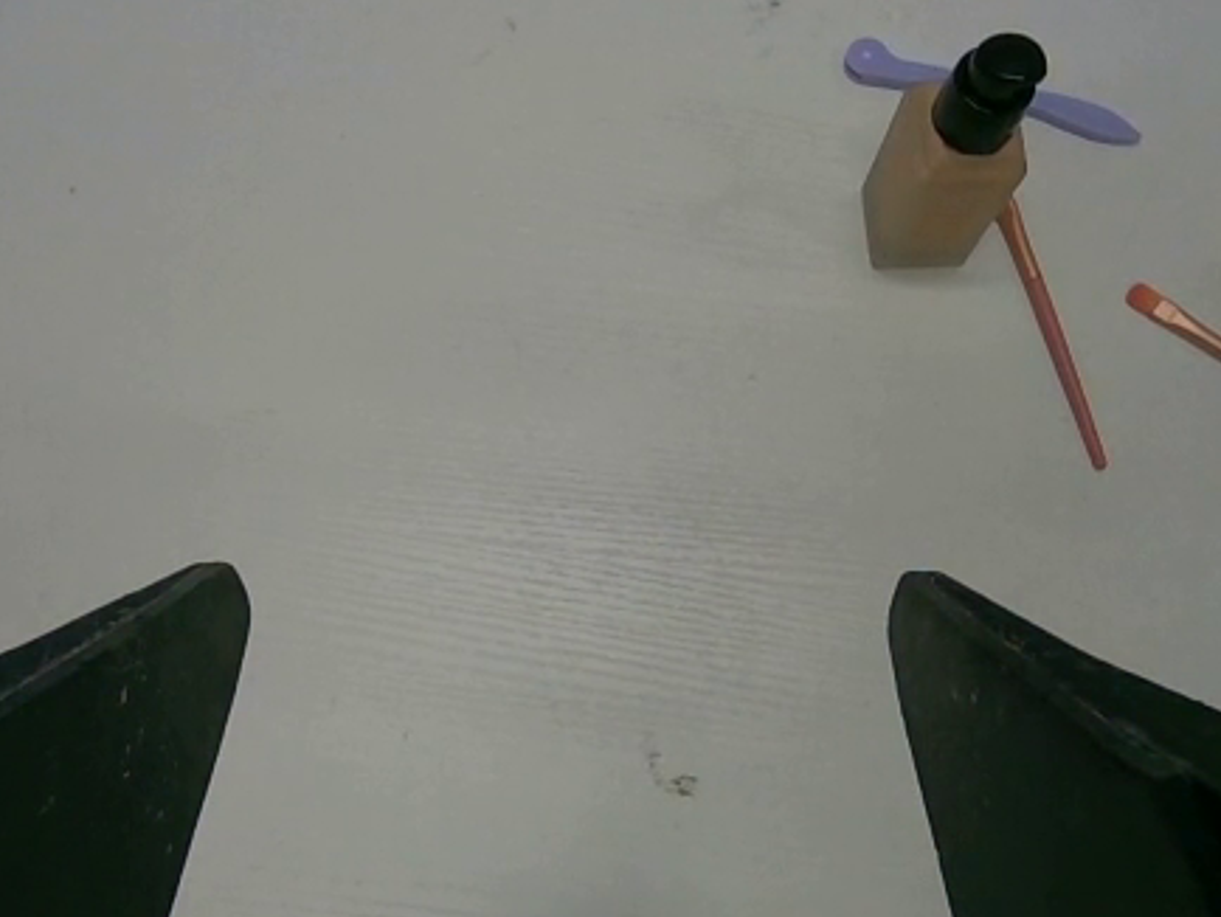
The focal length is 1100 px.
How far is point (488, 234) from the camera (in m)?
0.370
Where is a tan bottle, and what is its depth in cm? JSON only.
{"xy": [946, 172], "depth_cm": 30.6}
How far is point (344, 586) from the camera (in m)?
0.341
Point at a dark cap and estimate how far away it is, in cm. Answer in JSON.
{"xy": [986, 97], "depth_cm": 28.1}
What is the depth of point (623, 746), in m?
0.328
